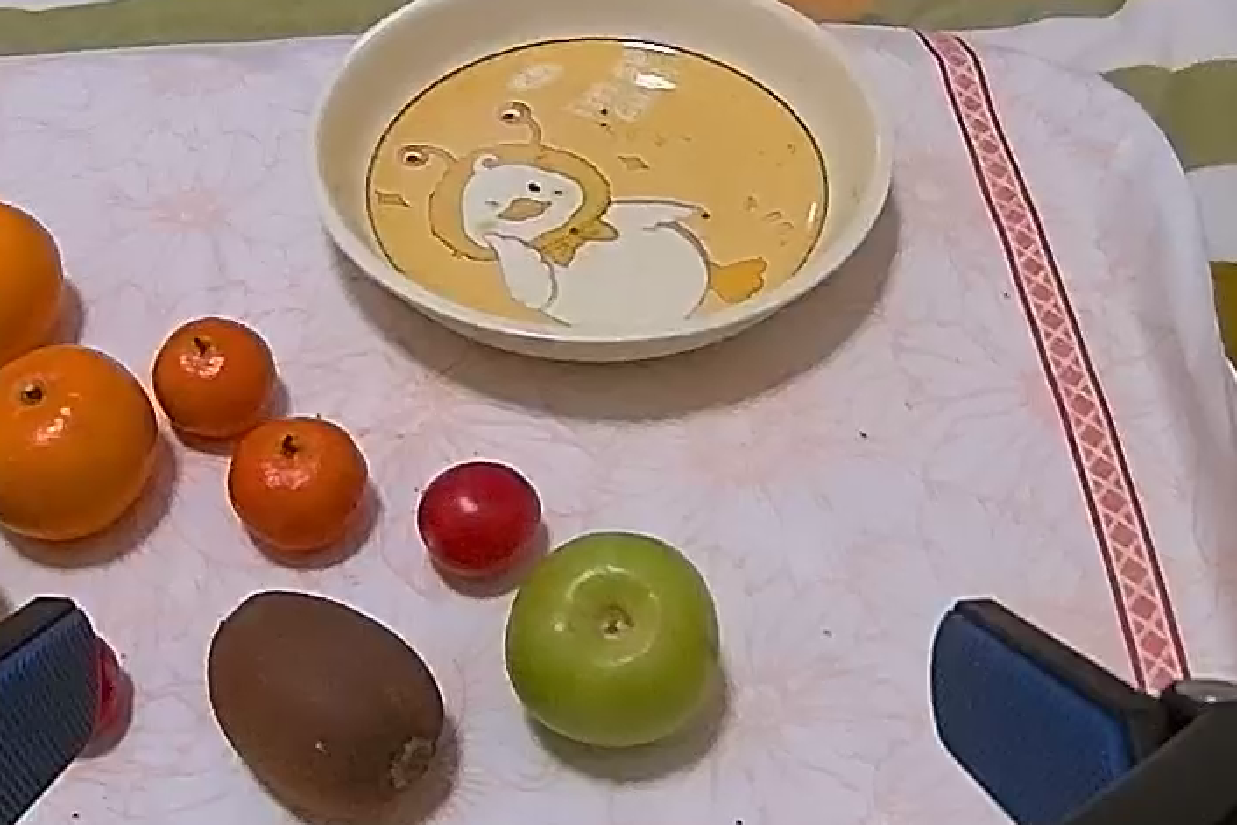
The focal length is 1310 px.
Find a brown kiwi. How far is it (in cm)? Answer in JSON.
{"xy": [333, 713], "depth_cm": 29.9}
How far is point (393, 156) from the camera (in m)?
0.474
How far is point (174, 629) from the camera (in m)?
0.352
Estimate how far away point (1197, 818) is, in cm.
7.0
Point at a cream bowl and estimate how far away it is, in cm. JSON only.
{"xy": [558, 2], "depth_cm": 51.0}
